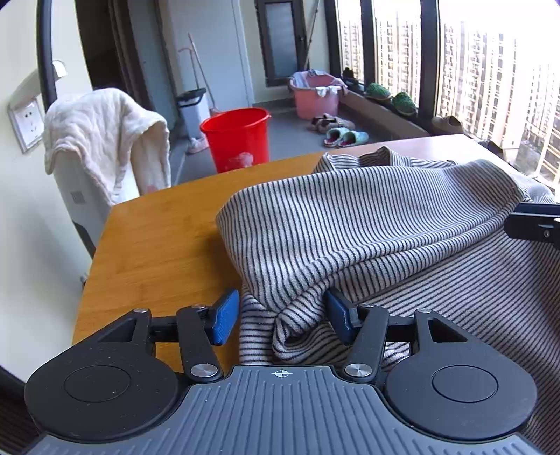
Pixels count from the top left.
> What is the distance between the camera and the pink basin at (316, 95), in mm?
1739mm
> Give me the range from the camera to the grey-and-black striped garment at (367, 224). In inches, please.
7.0in
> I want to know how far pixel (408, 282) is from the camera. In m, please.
0.160m
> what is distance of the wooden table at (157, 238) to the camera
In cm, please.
24.3cm
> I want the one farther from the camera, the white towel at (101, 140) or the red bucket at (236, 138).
the red bucket
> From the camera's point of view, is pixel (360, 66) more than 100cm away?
yes
